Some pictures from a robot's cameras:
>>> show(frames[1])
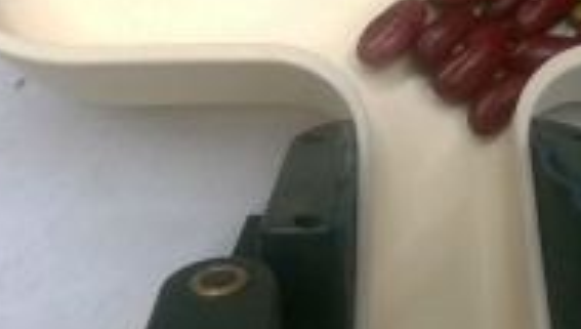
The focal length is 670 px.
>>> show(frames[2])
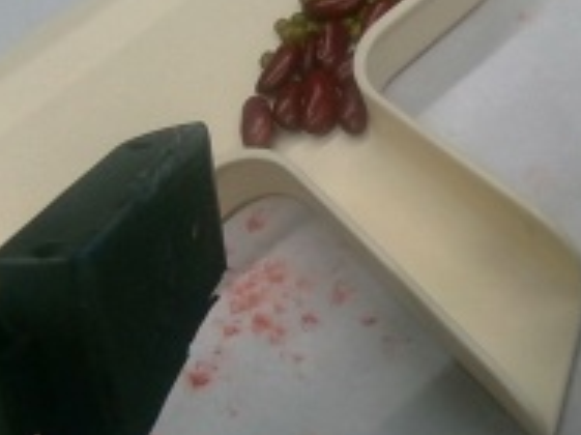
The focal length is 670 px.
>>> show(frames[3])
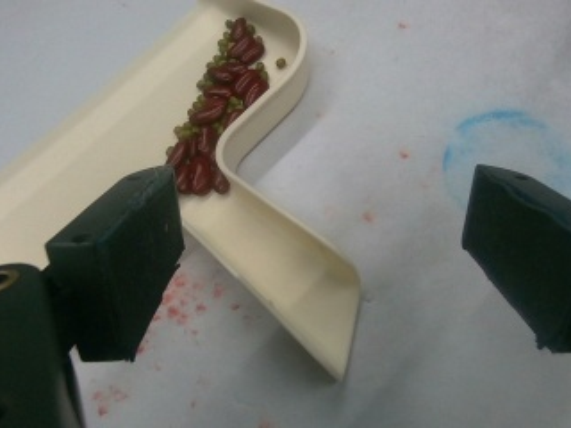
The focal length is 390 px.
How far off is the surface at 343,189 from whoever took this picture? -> 14.4 cm
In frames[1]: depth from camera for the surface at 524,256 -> 8.2 cm
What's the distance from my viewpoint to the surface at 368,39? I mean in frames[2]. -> 14.7 cm
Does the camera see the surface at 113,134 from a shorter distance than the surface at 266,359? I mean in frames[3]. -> no
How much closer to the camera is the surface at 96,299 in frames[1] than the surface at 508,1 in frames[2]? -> 3.4 cm
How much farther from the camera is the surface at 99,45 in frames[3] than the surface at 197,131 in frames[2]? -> 12.6 cm
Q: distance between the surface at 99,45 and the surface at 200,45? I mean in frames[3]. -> 6.9 cm
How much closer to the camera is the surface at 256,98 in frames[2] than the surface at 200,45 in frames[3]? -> 3.5 cm
